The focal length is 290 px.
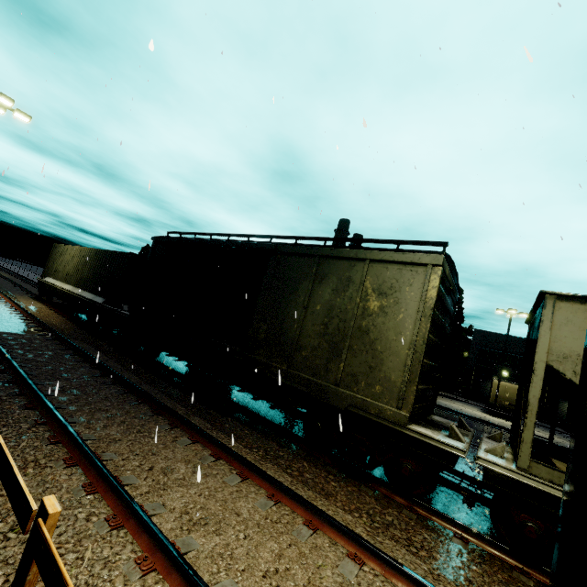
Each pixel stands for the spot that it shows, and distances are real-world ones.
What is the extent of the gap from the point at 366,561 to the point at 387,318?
12.9ft

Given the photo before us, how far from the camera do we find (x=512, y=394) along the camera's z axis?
2753 centimetres

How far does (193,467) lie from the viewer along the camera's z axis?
488cm

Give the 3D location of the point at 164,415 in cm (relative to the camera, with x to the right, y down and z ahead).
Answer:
(-285, 271, 648)

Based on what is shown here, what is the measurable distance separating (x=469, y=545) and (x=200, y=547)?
442 cm

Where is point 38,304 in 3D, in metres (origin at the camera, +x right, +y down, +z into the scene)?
(-15.96, 0.66, 18.41)

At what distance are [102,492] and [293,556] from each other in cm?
249

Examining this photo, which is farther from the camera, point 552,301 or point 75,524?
point 552,301

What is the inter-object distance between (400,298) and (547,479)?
3.53 meters

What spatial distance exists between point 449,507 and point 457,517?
32cm

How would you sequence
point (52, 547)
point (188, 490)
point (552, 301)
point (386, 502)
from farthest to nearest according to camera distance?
1. point (386, 502)
2. point (552, 301)
3. point (188, 490)
4. point (52, 547)

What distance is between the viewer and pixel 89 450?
4.14 m

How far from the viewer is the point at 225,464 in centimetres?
522

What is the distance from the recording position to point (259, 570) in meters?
3.22

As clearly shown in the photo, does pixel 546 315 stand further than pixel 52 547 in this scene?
Yes

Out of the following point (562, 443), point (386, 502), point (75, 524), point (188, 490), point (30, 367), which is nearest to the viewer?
point (75, 524)

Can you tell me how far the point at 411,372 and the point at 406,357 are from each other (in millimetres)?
303

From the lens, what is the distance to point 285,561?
11.3ft

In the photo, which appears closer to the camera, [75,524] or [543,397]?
[75,524]

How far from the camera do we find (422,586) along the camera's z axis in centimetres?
340

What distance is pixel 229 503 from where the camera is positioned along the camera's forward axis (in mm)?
4199

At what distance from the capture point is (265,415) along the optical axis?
8773mm

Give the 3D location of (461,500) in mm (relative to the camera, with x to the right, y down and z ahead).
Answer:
(3727, 4580, 6500)
